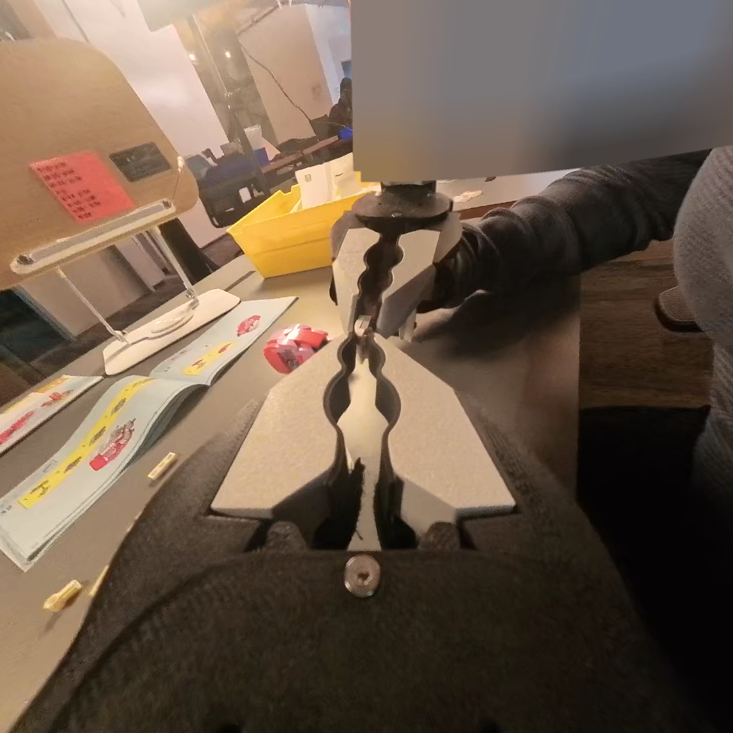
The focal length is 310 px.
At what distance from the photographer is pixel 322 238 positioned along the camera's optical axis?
502mm

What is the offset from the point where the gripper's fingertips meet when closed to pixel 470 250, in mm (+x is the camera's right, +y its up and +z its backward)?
(92, 88, -121)

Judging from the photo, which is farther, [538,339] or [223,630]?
[538,339]

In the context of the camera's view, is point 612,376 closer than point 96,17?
Yes

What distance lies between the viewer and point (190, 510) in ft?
0.208

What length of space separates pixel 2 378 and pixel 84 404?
2.582 metres

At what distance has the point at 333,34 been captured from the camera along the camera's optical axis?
15.884 feet

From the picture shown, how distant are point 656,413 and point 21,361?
325.0 cm

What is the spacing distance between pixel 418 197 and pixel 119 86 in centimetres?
53.9

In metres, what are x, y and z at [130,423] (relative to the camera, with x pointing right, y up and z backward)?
(-0.241, -0.059, -0.314)

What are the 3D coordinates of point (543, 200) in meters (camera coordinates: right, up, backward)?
(0.160, 0.150, -0.278)

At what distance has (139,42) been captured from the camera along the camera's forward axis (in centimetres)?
382.2

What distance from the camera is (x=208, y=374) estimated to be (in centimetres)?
36.1

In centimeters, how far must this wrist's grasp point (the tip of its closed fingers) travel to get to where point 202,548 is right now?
11.1

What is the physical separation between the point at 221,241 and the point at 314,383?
533.9 cm

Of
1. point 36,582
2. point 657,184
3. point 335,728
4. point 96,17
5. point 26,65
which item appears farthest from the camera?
point 96,17

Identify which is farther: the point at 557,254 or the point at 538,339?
the point at 557,254

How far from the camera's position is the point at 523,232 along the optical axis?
272mm

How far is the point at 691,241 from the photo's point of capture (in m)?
0.177

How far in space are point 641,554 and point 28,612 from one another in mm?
400

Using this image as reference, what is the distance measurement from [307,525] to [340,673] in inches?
1.26

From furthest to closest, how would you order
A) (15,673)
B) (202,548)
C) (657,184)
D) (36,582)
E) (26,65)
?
(26,65), (657,184), (36,582), (15,673), (202,548)

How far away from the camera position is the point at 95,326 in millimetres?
3299

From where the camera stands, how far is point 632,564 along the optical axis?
7.83 inches

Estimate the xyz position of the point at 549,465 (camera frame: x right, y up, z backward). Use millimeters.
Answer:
(105, -56, -176)

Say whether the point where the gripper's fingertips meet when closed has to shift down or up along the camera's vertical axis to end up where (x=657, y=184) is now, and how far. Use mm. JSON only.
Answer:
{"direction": "up", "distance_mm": 133}

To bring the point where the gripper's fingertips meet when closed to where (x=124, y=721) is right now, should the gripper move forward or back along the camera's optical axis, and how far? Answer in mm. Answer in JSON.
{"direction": "back", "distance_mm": 115}
